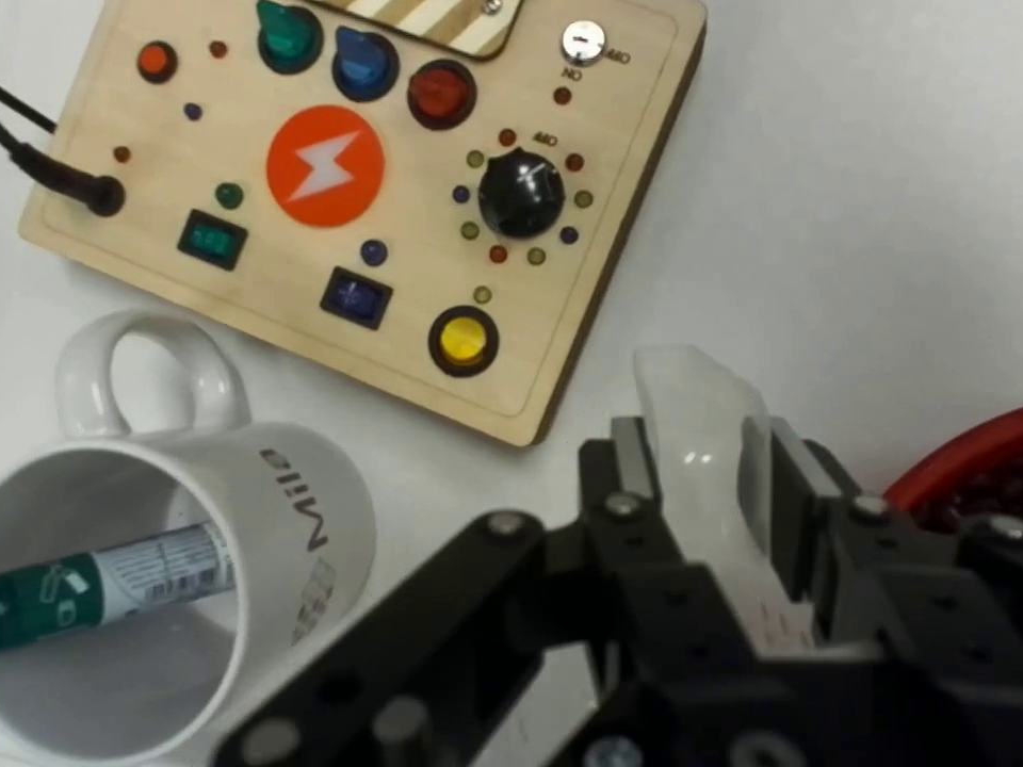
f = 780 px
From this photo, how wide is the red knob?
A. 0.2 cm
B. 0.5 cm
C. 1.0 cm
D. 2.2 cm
D
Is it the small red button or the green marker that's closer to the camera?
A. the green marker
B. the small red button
A
